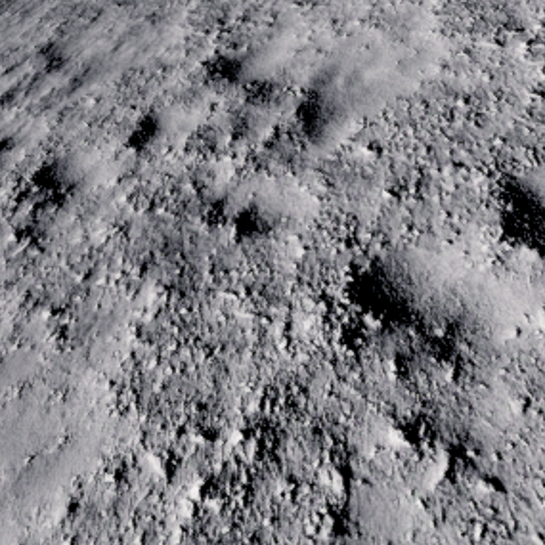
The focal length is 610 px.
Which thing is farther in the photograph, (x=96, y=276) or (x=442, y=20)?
(x=442, y=20)

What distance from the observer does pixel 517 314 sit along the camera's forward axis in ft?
10.5

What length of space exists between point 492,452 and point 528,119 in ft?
8.14

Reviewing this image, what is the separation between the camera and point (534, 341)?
10.0 feet

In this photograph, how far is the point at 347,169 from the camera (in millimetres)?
4603

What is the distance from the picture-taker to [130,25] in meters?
9.03

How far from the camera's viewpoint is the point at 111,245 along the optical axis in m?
5.15

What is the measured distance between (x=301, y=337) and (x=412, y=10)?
4061mm

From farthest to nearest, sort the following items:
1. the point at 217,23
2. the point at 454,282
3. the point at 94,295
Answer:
the point at 217,23
the point at 94,295
the point at 454,282

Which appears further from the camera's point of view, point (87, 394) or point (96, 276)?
point (96, 276)

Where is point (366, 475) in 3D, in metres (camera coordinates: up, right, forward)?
(-0.92, 0.46, 3.02)

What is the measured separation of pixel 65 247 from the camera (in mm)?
5385

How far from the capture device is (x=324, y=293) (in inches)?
153

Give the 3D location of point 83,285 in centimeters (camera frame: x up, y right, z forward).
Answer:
(-5, -137, 492)

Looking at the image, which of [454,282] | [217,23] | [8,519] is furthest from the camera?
[217,23]

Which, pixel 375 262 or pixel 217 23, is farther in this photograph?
pixel 217 23

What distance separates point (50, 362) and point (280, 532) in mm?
2151

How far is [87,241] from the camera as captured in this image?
17.5 ft

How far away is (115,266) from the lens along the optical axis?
4.93 m

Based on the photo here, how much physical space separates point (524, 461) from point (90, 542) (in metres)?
2.14

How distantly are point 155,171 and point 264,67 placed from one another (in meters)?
1.70

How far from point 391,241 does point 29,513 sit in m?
2.47

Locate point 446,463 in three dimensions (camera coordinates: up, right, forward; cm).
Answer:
(-85, 81, 288)
